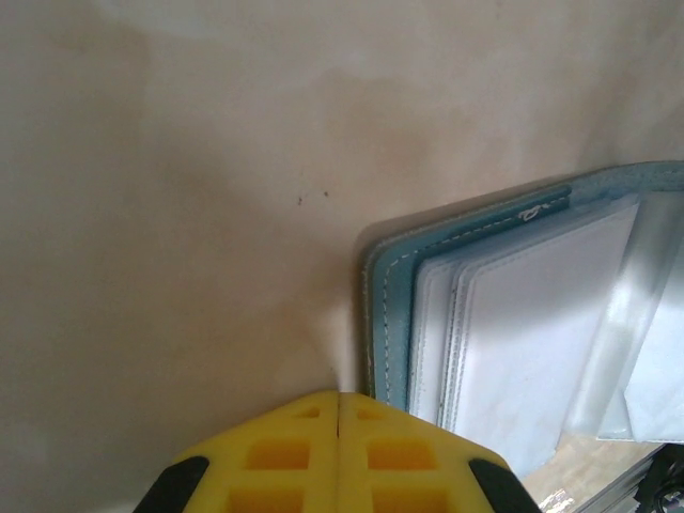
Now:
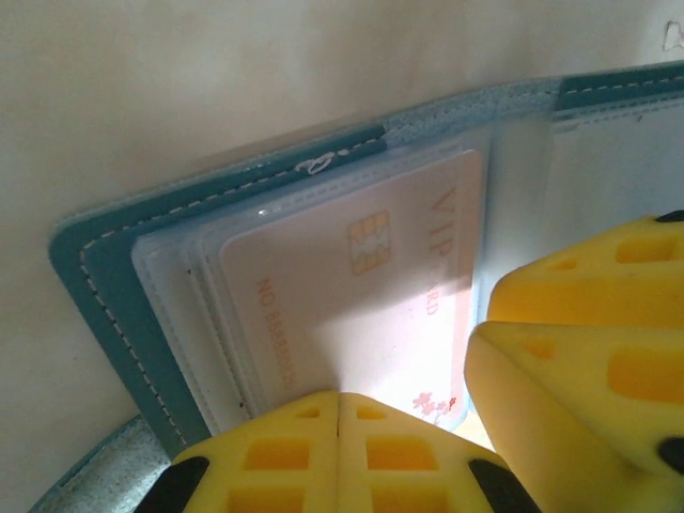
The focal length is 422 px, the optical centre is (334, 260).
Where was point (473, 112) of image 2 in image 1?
[623, 182]
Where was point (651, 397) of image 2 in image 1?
out of view
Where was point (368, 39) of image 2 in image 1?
[565, 128]
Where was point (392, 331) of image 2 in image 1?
[544, 355]
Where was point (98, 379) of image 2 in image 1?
[342, 384]
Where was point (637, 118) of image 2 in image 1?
out of view
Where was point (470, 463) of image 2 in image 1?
on the gripper
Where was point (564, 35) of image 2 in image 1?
out of view
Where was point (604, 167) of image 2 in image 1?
out of view
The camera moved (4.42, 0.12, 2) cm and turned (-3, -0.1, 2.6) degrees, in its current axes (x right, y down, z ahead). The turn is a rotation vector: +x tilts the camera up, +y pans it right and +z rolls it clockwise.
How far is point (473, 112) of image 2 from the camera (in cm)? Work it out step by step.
In image 1: (623, 182)
Lens distortion: small
Without the rotation = (623, 182) rotated by (3, 0.1, -2.6) degrees = (623, 146)
Disparity in x = 623 - 473 = 150 px
Pixels from centre = 623 - 334 = 289 px
Depth = (focal length * move right - pixels from centre * move ahead) / disparity = (422 * 4.42 - 289 * 2) / 150 = (1865.24 - 578) / 150 = 1287.24 / 150 = 8.6 cm
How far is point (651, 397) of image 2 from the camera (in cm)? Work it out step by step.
In image 1: out of view, so can't triangulate
Estimated depth: about 5.5 cm
